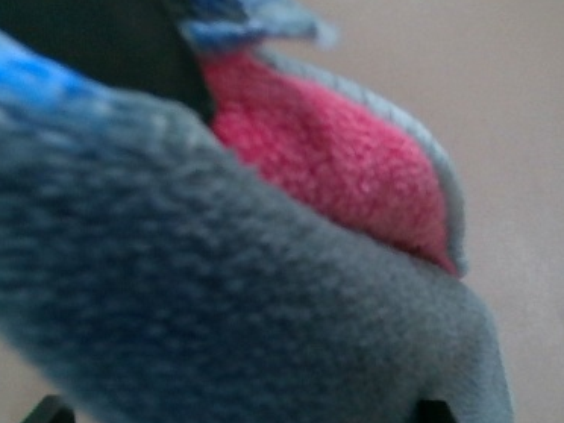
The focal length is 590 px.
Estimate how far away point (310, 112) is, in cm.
11.6
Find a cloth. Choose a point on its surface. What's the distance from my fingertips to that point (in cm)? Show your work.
Where the fingertips would meet: at (251, 413), depth ≈ 16.4 cm
Cloth: at (258, 344), depth ≈ 10.6 cm
Ahead = object depth − fingertip depth = 10.6 − 16.4 = -5.8 cm
Right of the fingertips ≈ 0.5 cm
Down from the fingertips ≈ -3.4 cm
Total distance = √(ahead² + right² + down²) = √((-5.8)² + 0.5² + (-3.4)²) = 6.7 cm
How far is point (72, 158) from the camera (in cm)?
8.3
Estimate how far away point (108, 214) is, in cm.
8.7
